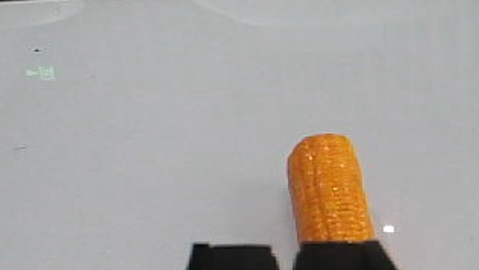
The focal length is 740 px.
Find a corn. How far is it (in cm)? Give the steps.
Pixel: (326, 187)
Edge pixels: (292, 196), (362, 183)
Size in pixels = √((362 - 292)² + (196 - 183)²) = 71 px
True size ≈ 4.0 cm
Distance from the camera = focal length · true size / size in pixels = 740 · 4.0 / 71 = 41.7 cm
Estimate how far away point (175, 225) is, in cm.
46.2
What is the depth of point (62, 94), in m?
0.663
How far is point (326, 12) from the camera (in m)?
0.808
